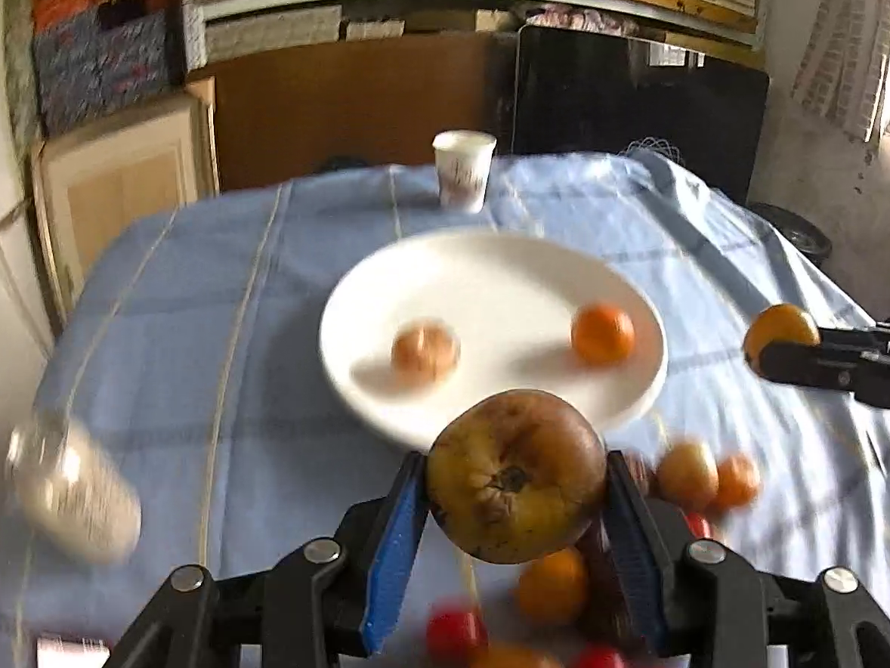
Operator: Hmm, which would you say is smaller in real life, the tan speckled fruit located at (x=517, y=466) or the paper cup?
A: the tan speckled fruit
B: the paper cup
Robot: A: the tan speckled fruit
Operator: hey, in this photo is the paper cup on the left or right side of the orange located at (x=601, y=333)?
A: left
B: right
Robot: A: left
Operator: With an aperture of 6.4 centimetres, is the gripper wide enough for the orange located at (x=601, y=333)?
A: No
B: Yes
Robot: B: Yes
Operator: Is the white oval plate located at (x=509, y=296) supposed to come closer to the camera or go farther from the camera to get to the tan speckled fruit located at (x=517, y=466)?
A: farther
B: closer
Robot: B: closer
Operator: The tan speckled fruit located at (x=517, y=466) needs to end up where the paper cup located at (x=463, y=153) is; how far left/right, up/down and forward/back should it go by the camera's axes?
A: 5.6 centimetres left, 24.7 centimetres down and 37.9 centimetres forward
B: 5.6 centimetres right, 24.7 centimetres up and 37.9 centimetres forward
C: 5.6 centimetres right, 24.7 centimetres down and 37.9 centimetres forward
D: 5.6 centimetres left, 24.7 centimetres up and 37.9 centimetres forward
Robot: D: 5.6 centimetres left, 24.7 centimetres up and 37.9 centimetres forward
Operator: Is the paper cup supposed to come closer to the camera or go farther from the camera to get to the orange located at (x=601, y=333)?
A: closer
B: farther
Robot: A: closer
Operator: Should the tan speckled fruit located at (x=517, y=466) go down or up in the frame in order to reach the white oval plate located at (x=509, y=296)?
A: down
B: up
Robot: B: up
Operator: In this photo, which way must the paper cup travel vertically to reach the orange located at (x=601, y=333): up or down?
A: down
B: up
Robot: A: down
